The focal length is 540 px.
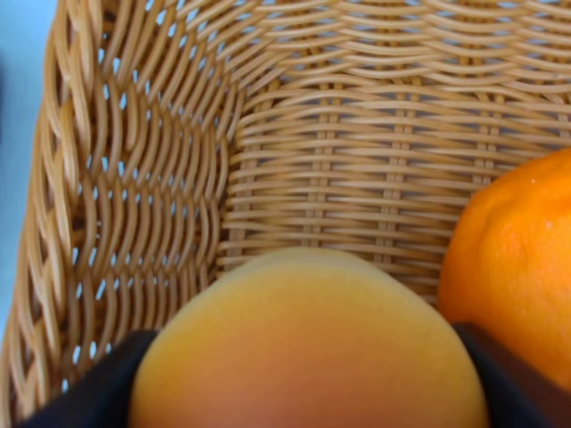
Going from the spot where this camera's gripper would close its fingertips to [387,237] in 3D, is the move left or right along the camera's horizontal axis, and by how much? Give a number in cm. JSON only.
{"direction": "right", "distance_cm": 3.0}

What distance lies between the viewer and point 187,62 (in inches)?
6.47

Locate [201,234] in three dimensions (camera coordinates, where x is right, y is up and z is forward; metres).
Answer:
(-0.028, -0.006, 0.180)

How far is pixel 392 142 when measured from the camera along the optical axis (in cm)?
17.9

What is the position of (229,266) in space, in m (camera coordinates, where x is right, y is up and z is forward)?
(-0.019, -0.016, 0.182)

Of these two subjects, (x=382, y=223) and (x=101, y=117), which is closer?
(x=101, y=117)

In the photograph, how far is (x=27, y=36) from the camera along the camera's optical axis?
0.210 m

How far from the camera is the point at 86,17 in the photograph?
5.20 inches

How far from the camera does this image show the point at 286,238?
181 mm

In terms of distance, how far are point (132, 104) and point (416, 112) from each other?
0.090 meters

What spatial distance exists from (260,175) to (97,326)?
7.3 centimetres

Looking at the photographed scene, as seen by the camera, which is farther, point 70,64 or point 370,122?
point 370,122

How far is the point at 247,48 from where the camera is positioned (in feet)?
0.573

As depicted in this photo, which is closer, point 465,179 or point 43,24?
point 465,179

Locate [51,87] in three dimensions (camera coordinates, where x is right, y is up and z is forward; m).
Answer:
(-0.056, 0.031, 0.130)

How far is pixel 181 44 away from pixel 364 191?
0.244 feet

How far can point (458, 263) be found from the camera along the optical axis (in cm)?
15.0

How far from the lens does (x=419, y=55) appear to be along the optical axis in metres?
0.172

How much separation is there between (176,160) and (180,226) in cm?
2.1

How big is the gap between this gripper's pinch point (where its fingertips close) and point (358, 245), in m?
0.066

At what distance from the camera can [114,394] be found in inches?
3.91

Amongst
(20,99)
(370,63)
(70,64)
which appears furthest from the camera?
(20,99)

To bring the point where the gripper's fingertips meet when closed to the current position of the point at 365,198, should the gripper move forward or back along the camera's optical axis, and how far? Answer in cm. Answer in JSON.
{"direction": "forward", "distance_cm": 6.0}

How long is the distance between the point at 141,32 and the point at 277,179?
0.063 m

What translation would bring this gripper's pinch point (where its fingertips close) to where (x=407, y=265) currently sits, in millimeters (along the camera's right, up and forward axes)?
(36, 15, 59)

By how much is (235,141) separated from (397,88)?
5.7 cm

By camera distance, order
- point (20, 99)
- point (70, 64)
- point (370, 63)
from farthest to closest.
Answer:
point (20, 99), point (370, 63), point (70, 64)
